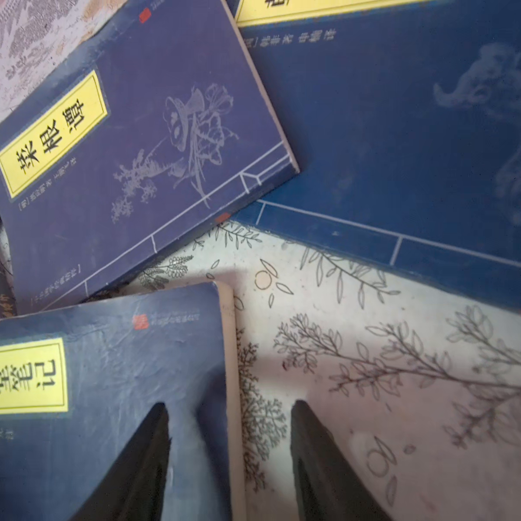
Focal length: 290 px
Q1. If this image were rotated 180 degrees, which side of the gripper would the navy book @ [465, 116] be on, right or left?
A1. Left

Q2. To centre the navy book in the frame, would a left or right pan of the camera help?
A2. Right

